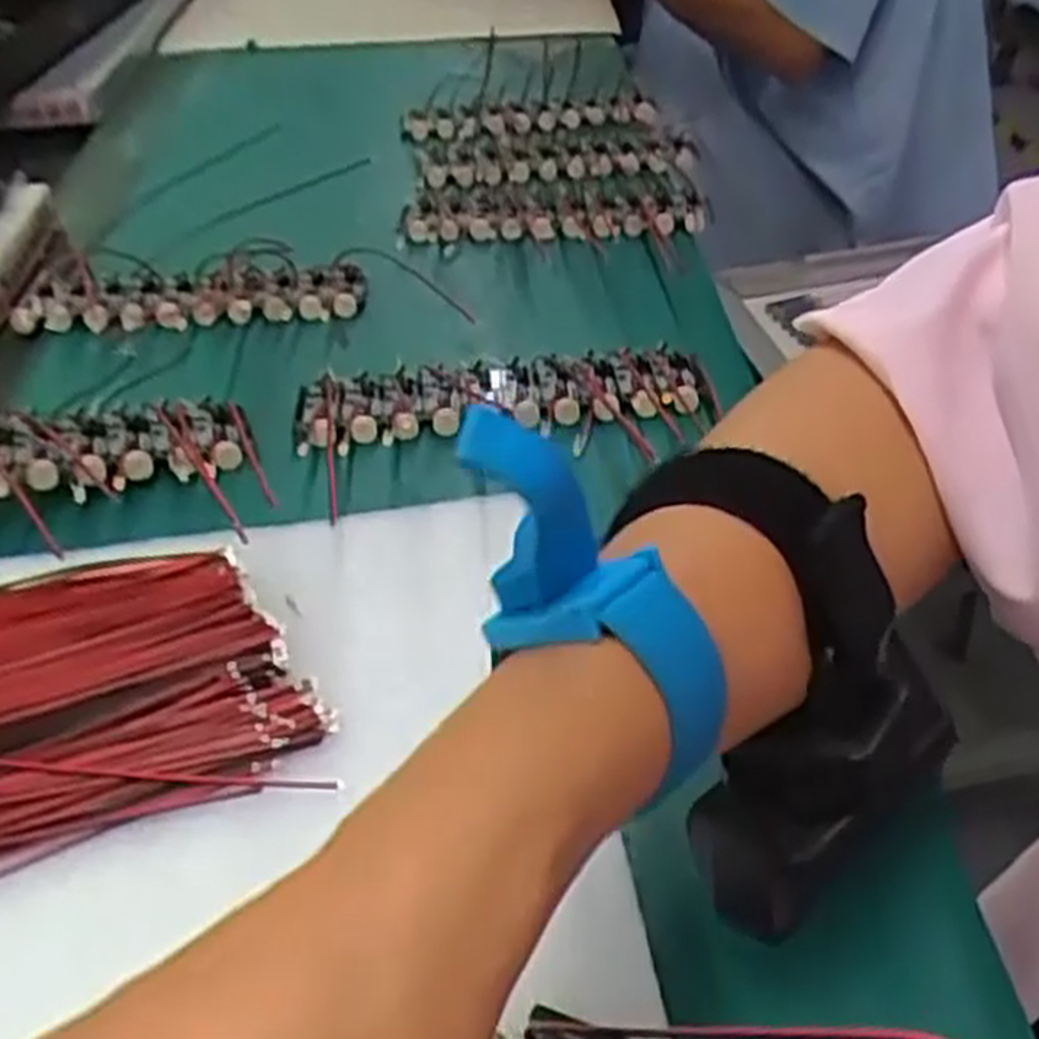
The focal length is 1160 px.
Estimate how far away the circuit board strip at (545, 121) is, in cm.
73.8
